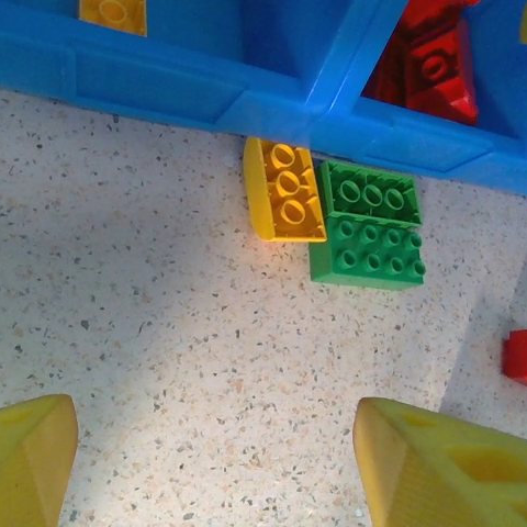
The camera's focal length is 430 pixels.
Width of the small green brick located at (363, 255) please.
3.5 centimetres.

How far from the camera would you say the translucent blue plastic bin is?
18.1 centimetres.

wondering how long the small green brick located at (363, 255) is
6.5 centimetres.

